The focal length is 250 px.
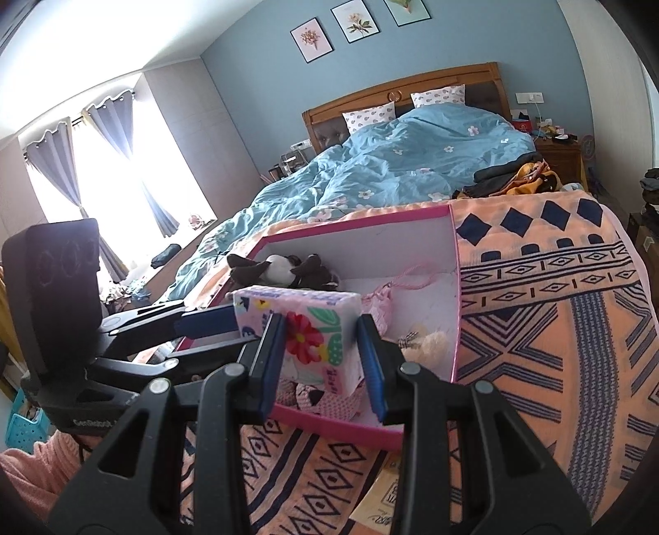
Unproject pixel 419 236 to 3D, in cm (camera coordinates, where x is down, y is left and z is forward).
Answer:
(-2.6, -12.5, 30.3)

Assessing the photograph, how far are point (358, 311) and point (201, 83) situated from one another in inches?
135.60

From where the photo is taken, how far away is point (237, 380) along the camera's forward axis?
73 millimetres

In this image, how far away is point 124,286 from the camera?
5.844ft

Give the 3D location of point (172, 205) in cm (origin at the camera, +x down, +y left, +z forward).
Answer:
(-56.4, 159.8, 239.4)

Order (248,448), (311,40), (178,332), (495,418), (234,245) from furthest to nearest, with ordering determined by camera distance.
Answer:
(311,40) → (234,245) → (248,448) → (178,332) → (495,418)

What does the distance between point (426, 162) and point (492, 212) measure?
86.6 centimetres

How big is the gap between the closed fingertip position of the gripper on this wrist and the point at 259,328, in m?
0.037

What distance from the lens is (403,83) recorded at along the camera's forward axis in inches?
62.27

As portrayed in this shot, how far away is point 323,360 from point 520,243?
35.5 cm

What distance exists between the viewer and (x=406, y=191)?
76.7cm

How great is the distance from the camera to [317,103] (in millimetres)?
2128

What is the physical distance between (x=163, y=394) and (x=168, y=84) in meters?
3.244

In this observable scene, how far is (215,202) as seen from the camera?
2619 mm

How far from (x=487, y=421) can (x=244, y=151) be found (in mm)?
3354

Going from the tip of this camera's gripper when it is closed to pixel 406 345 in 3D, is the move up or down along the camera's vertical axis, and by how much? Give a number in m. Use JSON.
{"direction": "down", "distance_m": 0.046}

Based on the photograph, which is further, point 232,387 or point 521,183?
point 521,183

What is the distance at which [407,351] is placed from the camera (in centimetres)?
21.1

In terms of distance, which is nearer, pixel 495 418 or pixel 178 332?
pixel 495 418

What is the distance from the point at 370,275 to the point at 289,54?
2.532 m

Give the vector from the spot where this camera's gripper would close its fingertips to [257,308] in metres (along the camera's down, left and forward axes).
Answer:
(-0.009, 0.035, 0.006)

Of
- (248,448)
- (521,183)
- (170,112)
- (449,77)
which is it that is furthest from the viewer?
(170,112)

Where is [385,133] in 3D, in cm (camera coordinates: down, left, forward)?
(-84.0, -44.5, 153.6)

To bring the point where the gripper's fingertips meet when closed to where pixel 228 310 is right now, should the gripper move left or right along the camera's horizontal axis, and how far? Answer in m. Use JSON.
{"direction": "left", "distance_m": 0.061}

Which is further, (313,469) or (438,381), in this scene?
(313,469)

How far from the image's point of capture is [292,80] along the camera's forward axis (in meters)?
2.064

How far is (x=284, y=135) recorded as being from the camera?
256.1 centimetres
